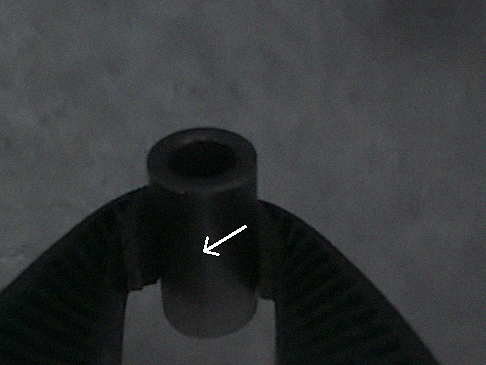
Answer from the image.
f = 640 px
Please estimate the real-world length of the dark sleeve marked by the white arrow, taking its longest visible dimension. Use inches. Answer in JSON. {"estimate_in": 1.6}
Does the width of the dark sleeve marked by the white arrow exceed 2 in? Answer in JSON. {"estimate": false}
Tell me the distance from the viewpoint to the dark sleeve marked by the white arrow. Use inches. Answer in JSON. {"estimate_in": 4.6}
